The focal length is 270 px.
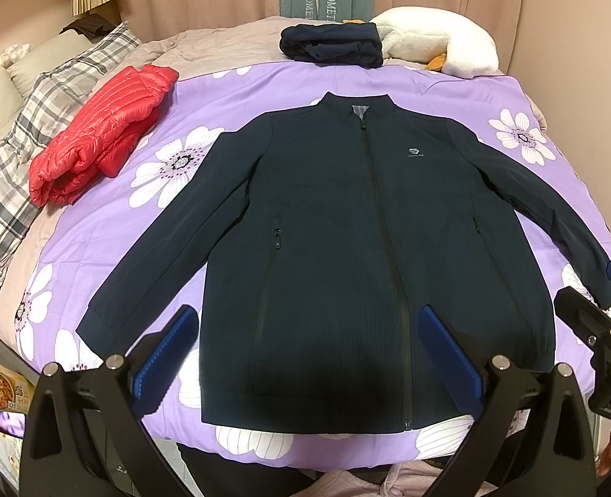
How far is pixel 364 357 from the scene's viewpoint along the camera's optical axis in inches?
11.05

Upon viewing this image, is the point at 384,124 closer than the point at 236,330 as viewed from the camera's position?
No

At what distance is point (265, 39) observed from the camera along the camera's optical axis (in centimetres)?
83.9

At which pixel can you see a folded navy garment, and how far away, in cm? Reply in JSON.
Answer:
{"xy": [332, 46], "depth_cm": 58.5}

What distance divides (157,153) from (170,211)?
24.5 cm

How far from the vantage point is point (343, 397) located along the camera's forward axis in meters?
0.258

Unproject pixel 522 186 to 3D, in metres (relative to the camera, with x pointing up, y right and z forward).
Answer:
(0.111, 0.415, 0.372)

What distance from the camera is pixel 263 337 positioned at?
303 mm

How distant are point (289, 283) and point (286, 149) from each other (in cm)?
27.6

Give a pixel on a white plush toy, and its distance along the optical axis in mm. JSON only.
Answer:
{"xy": [437, 42], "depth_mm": 575}

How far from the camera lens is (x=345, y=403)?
0.836ft

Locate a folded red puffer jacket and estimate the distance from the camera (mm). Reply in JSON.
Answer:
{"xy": [104, 128], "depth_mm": 466}

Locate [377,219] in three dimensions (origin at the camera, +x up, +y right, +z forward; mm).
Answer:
(43, 109, 393)

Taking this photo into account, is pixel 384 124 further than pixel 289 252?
Yes

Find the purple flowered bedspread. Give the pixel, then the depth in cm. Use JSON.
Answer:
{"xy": [230, 98], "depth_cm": 63.8}

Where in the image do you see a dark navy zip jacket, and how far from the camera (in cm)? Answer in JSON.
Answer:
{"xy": [342, 224], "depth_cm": 39.2}

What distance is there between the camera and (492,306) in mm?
296

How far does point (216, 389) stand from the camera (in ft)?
0.873

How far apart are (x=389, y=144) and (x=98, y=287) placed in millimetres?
620

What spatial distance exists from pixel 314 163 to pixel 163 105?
57.3cm

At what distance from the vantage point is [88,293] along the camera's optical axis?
0.345m

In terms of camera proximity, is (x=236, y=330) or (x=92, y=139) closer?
(x=236, y=330)
